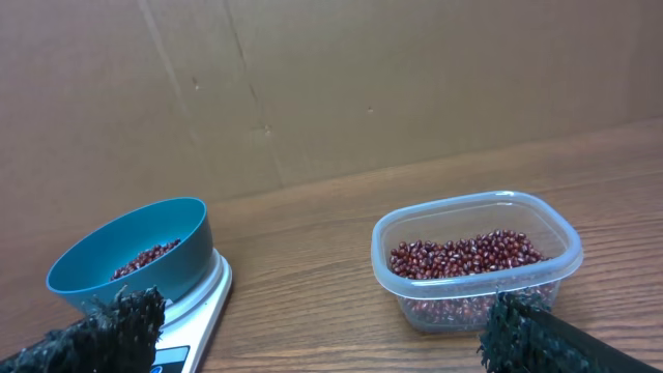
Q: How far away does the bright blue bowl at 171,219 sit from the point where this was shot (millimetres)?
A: 445 mm.
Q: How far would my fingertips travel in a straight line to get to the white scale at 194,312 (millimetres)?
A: 312 mm.
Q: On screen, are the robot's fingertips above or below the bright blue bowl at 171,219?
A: Below.
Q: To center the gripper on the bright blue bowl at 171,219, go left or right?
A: Left.
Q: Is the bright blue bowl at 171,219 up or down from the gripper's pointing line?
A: Down.
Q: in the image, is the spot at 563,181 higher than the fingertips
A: Yes.
